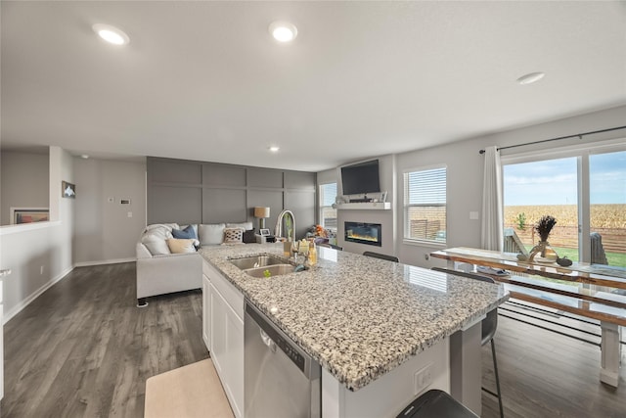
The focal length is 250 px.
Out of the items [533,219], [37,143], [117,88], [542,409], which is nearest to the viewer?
[542,409]

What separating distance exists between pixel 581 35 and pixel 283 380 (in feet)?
8.48

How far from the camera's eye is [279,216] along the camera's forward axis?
687 centimetres

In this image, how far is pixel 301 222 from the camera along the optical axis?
7348mm

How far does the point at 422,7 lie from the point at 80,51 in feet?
7.25

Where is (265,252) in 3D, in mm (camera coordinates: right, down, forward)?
(-426, 387, 2221)

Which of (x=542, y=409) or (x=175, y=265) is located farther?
(x=175, y=265)

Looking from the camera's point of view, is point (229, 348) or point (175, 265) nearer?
point (229, 348)

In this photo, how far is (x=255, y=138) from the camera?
3.87 meters

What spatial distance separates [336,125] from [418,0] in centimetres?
199

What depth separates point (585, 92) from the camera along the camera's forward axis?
7.58ft

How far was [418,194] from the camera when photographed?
15.6 feet

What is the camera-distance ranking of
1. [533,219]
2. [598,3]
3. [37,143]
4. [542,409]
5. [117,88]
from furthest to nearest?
1. [37,143]
2. [533,219]
3. [117,88]
4. [542,409]
5. [598,3]

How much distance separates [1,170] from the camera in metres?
4.62

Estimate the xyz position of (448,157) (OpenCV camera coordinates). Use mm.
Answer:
(2282, -873, 4164)

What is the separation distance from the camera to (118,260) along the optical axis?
5.77 metres

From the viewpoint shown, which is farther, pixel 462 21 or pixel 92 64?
pixel 92 64

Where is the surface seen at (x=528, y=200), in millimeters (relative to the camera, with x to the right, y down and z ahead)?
(2917, -119, 3344)

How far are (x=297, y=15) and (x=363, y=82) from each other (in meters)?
0.91

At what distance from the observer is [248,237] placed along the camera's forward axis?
566 cm

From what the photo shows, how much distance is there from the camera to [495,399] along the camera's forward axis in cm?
172

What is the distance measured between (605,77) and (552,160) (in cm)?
135

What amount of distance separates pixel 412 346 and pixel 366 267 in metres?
0.99
